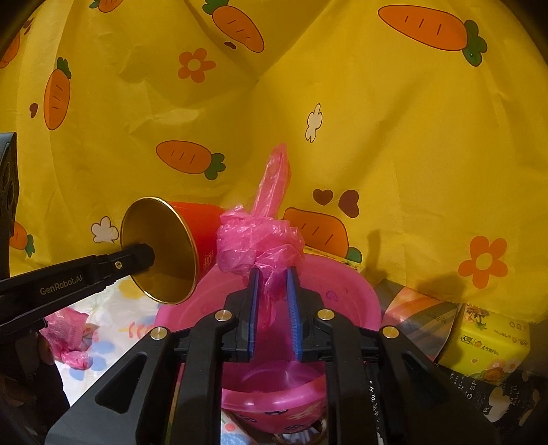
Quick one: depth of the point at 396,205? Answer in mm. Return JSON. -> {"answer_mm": 285}
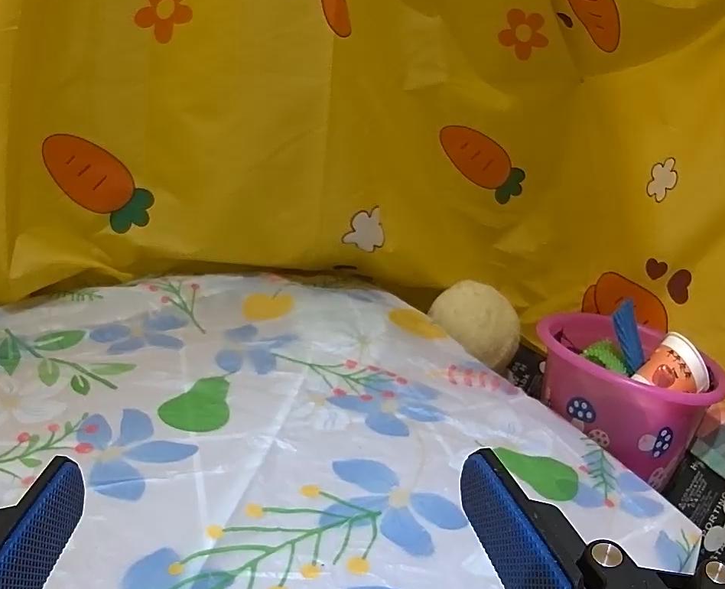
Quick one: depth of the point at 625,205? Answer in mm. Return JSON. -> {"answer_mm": 644}
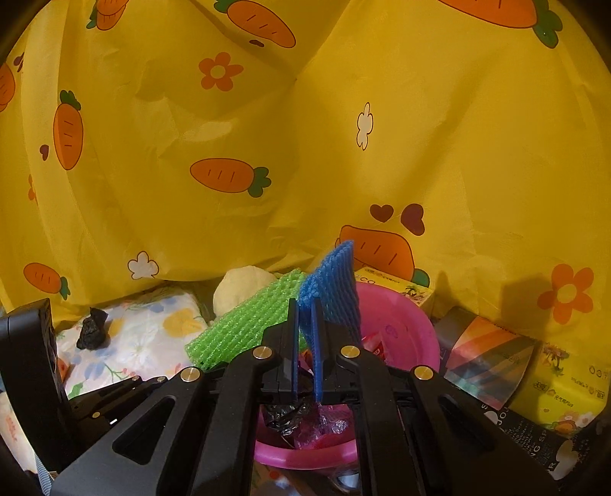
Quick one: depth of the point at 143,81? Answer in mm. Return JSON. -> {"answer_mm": 307}
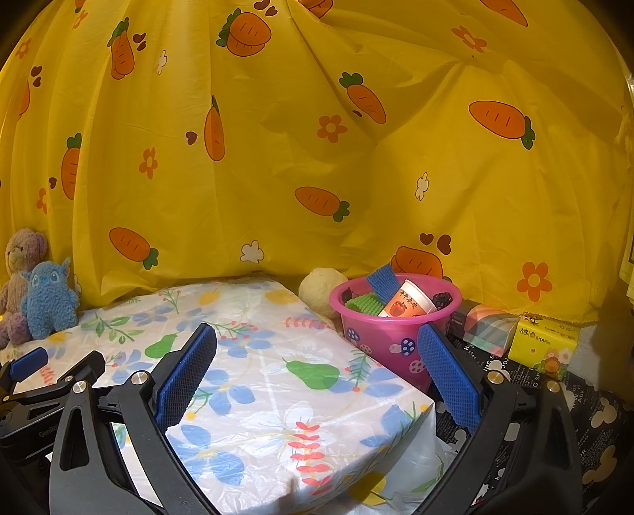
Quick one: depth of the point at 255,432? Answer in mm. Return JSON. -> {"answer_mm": 229}
